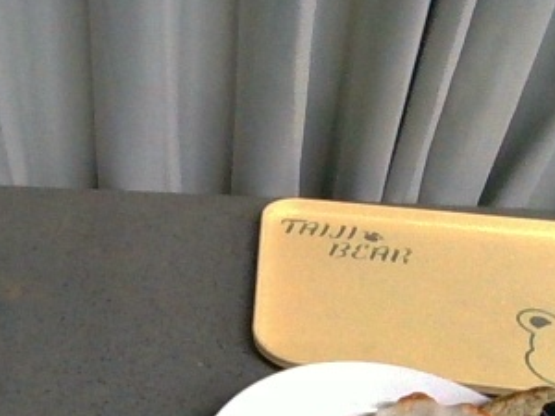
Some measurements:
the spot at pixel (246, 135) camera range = 672 mm
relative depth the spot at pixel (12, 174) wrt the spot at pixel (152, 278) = 99 mm
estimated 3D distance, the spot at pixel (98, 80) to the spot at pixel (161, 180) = 109 mm
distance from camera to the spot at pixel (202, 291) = 556 mm
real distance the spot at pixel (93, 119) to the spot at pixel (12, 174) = 93 mm
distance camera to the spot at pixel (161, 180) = 682 mm
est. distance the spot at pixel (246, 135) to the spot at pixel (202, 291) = 174 mm
